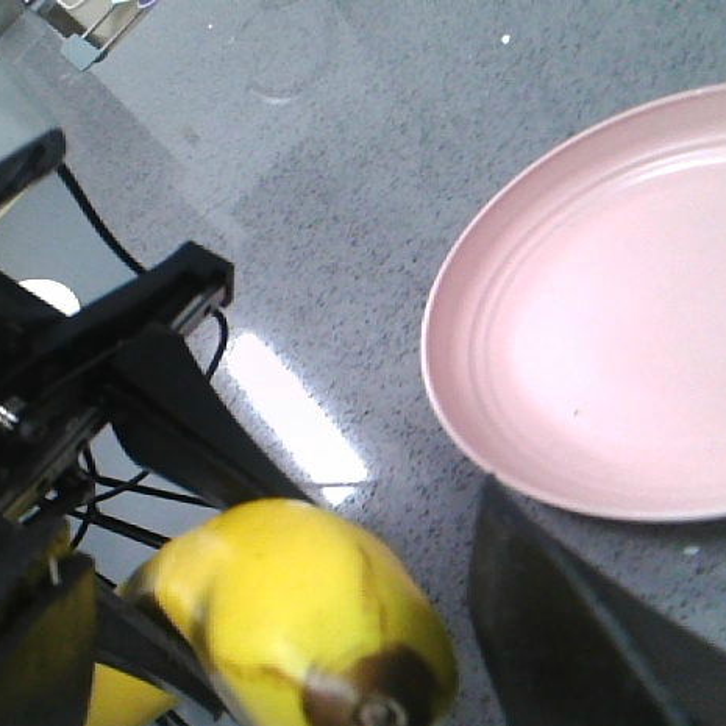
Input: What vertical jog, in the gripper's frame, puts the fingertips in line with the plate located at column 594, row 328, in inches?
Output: Down: 1.2 in.
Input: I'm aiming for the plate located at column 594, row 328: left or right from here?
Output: Right.
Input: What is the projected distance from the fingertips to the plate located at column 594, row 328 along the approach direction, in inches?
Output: Approximately 8.2 in.
